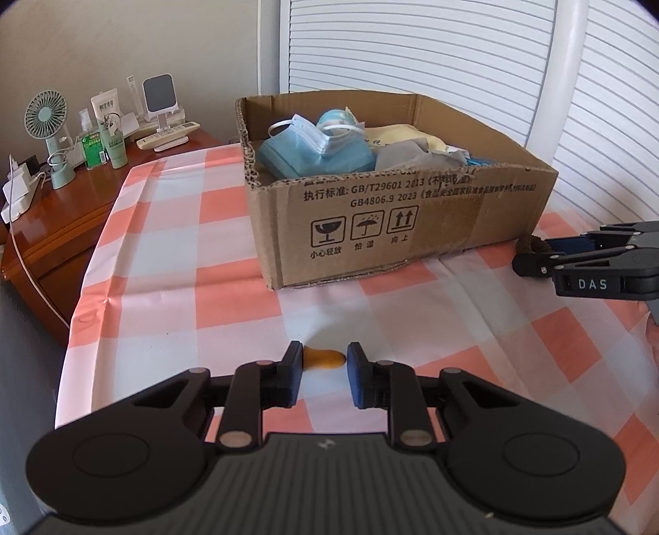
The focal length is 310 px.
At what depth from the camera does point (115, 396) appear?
13.4 centimetres

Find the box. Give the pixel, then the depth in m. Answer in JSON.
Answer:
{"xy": [412, 222], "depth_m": 0.184}

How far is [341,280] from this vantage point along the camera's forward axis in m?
0.202

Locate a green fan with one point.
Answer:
[47,123]

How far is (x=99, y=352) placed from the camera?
0.488ft

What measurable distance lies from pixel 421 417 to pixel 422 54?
24.83 inches

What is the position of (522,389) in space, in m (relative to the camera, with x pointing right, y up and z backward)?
(0.117, -0.068, -0.147)

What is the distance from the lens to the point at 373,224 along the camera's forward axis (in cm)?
17.6

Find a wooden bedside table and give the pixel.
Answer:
(62, 213)

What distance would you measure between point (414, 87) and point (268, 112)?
36.6 cm

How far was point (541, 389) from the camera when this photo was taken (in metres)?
0.145

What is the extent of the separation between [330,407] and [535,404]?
0.343ft

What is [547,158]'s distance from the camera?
35.6cm

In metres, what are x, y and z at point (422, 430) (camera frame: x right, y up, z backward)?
(0.022, -0.035, -0.061)

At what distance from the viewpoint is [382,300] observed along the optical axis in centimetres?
19.5

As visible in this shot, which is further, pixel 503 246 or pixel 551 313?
pixel 503 246

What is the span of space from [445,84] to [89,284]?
2.021 ft

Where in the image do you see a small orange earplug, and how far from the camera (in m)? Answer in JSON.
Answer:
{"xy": [324, 358], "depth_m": 0.154}

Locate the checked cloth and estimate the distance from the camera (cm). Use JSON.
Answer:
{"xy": [165, 263], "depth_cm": 21.0}

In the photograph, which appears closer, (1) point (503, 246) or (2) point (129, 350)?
(2) point (129, 350)

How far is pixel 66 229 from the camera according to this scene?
1.104 ft
